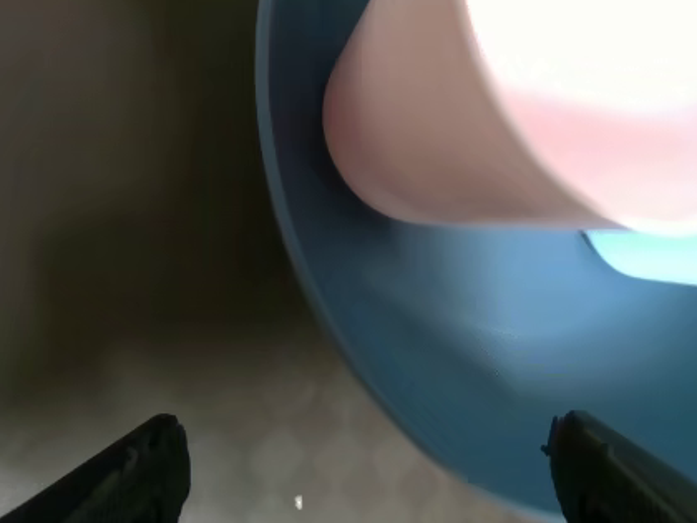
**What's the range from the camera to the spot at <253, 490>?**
Approx. 5.6 inches

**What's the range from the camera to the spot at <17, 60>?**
Approx. 5.0 inches

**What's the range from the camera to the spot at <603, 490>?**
Approx. 2.8 inches

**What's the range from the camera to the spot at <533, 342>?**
Approx. 6.9 inches

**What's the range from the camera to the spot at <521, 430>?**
Approx. 5.7 inches

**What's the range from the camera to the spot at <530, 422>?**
Approx. 6.0 inches

